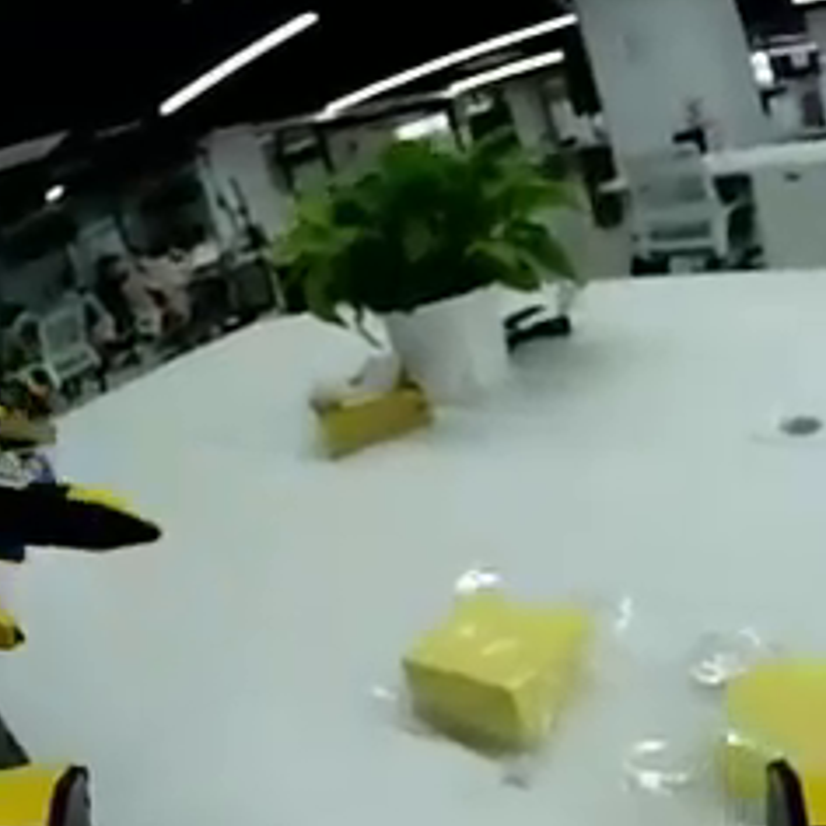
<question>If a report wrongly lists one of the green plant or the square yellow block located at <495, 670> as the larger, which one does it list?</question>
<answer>the square yellow block</answer>
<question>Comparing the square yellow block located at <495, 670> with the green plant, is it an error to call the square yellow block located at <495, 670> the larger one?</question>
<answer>yes</answer>
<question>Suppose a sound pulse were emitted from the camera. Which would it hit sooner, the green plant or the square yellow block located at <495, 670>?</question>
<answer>the square yellow block</answer>
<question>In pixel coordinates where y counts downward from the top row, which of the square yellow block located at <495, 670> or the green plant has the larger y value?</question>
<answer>the square yellow block</answer>
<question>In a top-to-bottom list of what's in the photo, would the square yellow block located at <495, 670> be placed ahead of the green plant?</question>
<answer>no</answer>
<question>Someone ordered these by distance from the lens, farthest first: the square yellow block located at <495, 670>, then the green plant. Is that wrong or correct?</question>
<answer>wrong</answer>
